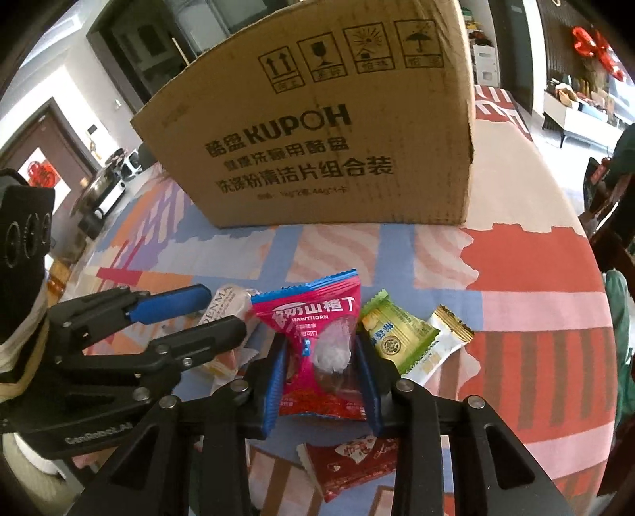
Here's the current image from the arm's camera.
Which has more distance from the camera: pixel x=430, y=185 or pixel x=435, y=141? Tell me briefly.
Pixel x=430, y=185, by depth.
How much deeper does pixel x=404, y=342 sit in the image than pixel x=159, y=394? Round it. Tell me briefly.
Just about 4 cm.
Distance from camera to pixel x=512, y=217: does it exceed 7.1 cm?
Yes.
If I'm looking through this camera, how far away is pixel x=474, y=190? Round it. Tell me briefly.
Depth: 16 cm.
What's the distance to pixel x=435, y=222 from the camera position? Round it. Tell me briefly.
Estimated at 15 cm.
